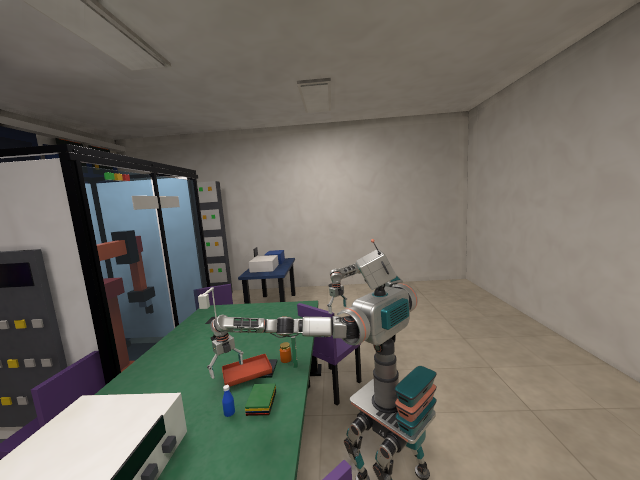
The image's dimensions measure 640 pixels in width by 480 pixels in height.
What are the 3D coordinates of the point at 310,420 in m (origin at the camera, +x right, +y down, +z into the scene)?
(-0.084, 1.588, 2.372)

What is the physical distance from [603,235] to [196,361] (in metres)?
4.07

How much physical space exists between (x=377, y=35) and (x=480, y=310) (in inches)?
159.63

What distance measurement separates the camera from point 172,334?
8.041 feet

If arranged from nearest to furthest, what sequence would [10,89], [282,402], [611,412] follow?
[282,402]
[611,412]
[10,89]

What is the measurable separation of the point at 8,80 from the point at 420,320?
5.93 m

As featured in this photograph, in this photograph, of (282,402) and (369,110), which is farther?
(369,110)

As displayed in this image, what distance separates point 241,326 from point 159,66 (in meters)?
2.95

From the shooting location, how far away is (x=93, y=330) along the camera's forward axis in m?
1.99

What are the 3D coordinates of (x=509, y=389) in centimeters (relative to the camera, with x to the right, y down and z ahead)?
(181.3, 143.0, 258.0)

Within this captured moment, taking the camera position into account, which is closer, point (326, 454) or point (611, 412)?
point (326, 454)

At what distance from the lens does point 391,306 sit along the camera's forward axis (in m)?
1.59

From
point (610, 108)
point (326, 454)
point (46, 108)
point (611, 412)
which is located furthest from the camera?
point (46, 108)

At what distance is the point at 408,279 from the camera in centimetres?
592.3

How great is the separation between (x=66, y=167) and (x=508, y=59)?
15.088 ft

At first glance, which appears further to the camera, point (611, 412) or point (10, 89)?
point (10, 89)

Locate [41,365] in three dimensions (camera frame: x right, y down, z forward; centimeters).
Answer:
(-203.4, 91.6, 196.9)

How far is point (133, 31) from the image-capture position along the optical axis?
2329 mm

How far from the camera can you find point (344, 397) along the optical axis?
261.8 centimetres

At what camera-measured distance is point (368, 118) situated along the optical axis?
5415mm

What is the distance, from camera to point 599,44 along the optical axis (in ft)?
9.00

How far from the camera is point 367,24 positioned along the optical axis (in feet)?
8.02

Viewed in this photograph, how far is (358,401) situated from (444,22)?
129.58 inches
